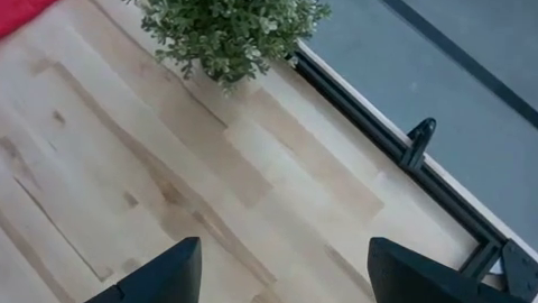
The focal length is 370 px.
With 9 inches more along my pointing direction, would I still be short of the black frame rail located at [498, 248]? Write 1 for yes and 0 for no.
Answer:
1
In the camera on the hand, the plant located at [233, 29] is how much up or down from the gripper center line, in inches? Round it.
Answer:
Up by 3 inches.
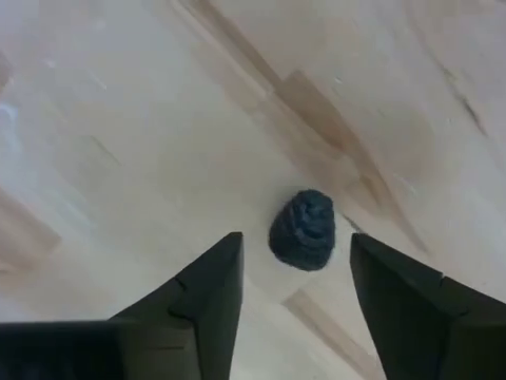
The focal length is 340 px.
With 0.8 inches more along my pointing direction, would I still be short of the small dark bumpy berry located at [302, 241]? Write 1 for yes and 0 for no.
Answer:
0
